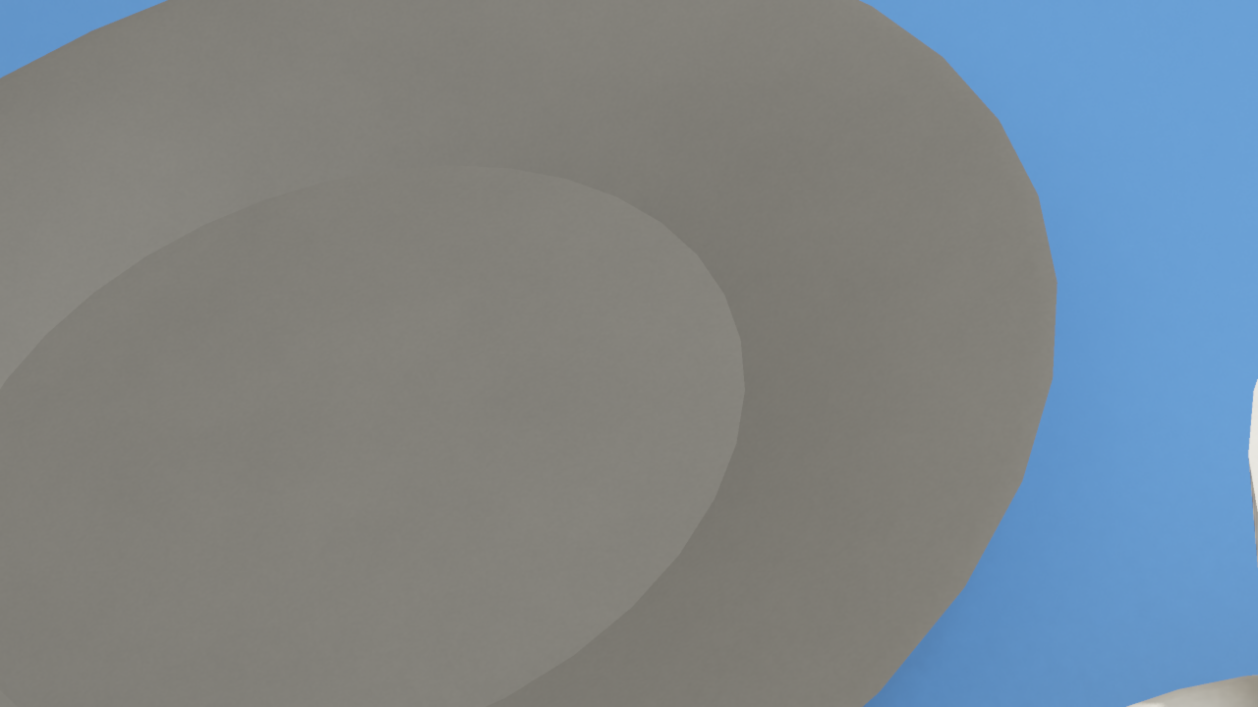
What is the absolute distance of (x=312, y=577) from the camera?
0.36 m

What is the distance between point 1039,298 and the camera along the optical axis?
1.159 ft

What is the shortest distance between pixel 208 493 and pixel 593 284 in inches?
2.50

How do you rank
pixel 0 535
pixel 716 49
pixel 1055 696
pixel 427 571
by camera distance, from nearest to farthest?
pixel 1055 696
pixel 427 571
pixel 0 535
pixel 716 49

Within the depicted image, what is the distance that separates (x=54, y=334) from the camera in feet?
1.36

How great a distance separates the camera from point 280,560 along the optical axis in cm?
36.7

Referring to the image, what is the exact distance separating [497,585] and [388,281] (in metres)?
0.07

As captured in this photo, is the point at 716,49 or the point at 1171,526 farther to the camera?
the point at 716,49

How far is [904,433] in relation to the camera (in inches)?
13.65

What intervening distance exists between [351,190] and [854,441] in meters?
0.11

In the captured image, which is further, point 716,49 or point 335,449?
point 716,49

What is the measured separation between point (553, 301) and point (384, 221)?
0.122 ft

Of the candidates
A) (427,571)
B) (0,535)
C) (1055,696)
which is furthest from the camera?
(0,535)

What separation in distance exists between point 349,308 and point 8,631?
7.1 centimetres

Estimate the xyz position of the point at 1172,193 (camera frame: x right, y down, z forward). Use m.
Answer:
(0.078, -0.023, 0.388)

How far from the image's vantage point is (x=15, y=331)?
0.41 m

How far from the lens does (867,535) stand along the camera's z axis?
0.34 meters

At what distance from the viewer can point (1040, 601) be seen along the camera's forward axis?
0.34 metres

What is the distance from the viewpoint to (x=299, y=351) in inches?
15.68

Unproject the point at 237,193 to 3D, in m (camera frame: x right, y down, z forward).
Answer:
(-0.062, -0.025, 0.427)

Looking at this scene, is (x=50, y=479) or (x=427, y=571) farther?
(x=50, y=479)

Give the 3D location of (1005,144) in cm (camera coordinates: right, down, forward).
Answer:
(5.3, -2.9, 37.7)
